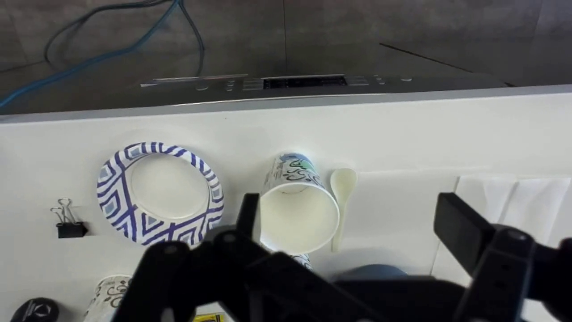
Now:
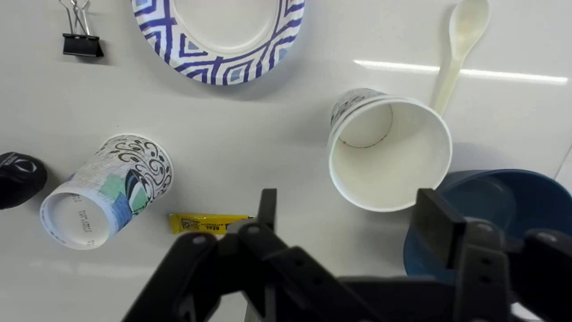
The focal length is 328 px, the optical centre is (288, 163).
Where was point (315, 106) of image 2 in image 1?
hidden
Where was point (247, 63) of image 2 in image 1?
[192, 231]
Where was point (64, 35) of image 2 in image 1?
[57, 225]
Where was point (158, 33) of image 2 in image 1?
[125, 224]
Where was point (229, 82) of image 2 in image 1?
hidden
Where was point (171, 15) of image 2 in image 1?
[132, 203]
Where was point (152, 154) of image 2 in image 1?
hidden
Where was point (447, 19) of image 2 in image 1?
[329, 179]
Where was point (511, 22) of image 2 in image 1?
[374, 174]
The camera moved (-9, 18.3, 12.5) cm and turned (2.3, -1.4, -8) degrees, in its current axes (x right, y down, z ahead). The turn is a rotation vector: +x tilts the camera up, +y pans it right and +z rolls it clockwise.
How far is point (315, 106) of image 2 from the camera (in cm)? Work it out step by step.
Same point in image 1: hidden, so can't triangulate
Estimated depth ≈ 35.0 cm
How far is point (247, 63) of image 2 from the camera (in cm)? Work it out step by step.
Same point in image 1: (192, 231)
Lens distortion: small
Corrected for the turn = (192, 231) rotated by (-2.3, 1.4, 8) degrees = (190, 231)
Shift in y = 231 − 63 = 168 px
Pixels from centre = 231 − 163 = 68 px
Depth = (focal length × move down − pixels from centre × move ahead) / shift = (328 × 18.3 − 68 × 12.5) / 168 = (6002.4 − 850) / 168 = 5152.4 / 168 = 30.7 cm
